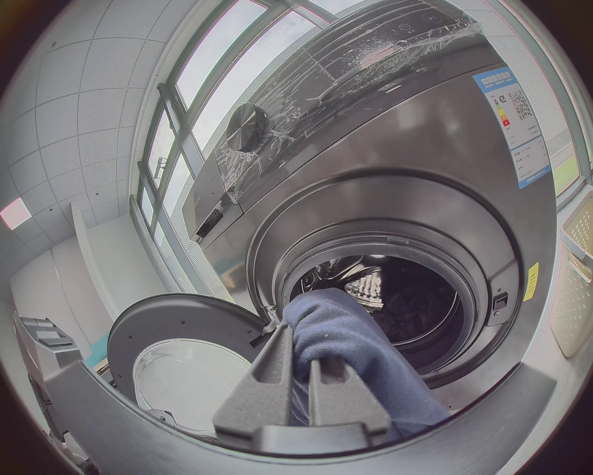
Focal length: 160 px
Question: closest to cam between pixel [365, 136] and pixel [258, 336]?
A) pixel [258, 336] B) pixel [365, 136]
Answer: B)

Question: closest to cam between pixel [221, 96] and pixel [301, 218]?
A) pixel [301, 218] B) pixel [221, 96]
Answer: A)

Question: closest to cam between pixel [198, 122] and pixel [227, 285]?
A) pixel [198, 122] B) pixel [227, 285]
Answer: B)

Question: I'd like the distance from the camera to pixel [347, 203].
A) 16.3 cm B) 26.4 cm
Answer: A)

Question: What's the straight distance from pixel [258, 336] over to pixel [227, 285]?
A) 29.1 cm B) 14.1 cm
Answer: B)

